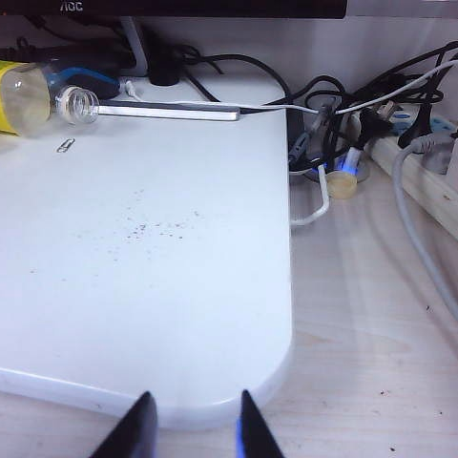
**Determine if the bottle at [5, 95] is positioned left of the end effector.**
Yes.

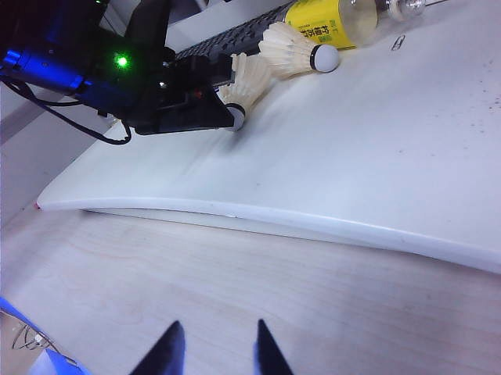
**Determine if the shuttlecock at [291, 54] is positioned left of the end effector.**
No.

